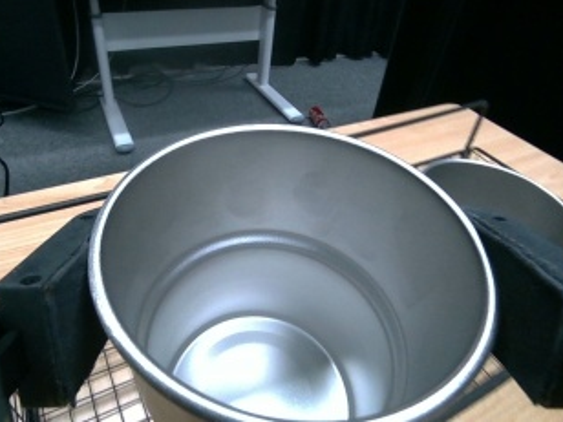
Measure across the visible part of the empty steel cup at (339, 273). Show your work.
True span ≈ 6.9 cm
Opposite edges: (88, 273), (492, 273)
Span in the image = 492 - 88 = 404 px
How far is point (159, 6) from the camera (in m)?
1.78
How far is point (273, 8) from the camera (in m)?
1.72
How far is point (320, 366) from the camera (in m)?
0.12
